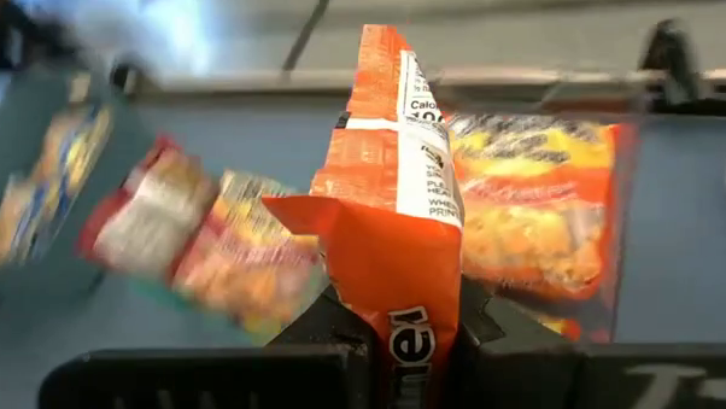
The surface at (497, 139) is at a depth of 10.3 inches.
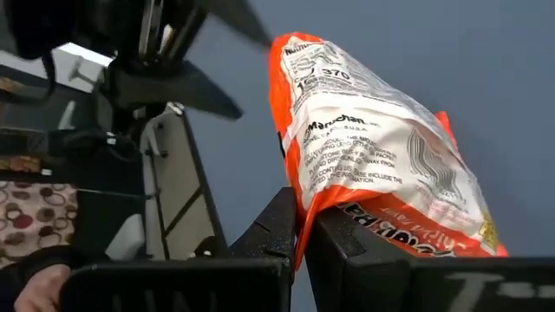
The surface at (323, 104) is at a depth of 3.8 inches.
